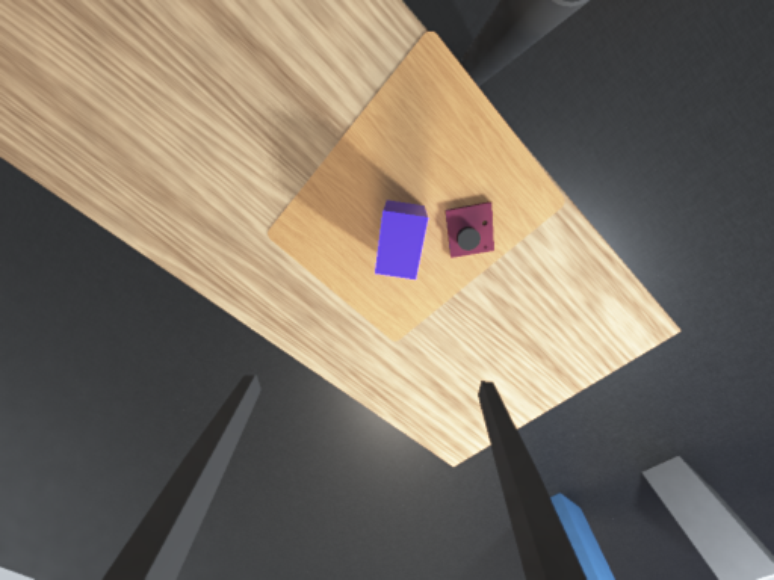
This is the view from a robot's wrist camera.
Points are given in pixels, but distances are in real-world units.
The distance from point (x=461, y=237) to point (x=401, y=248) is 11 centimetres.
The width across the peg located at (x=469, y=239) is 4 centimetres.
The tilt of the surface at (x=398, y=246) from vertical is 90 deg.
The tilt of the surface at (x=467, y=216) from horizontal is 1 deg.
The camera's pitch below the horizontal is 64 deg.
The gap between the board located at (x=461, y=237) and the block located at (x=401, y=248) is 3 centimetres.
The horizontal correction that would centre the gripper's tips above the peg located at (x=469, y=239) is 12 centimetres.
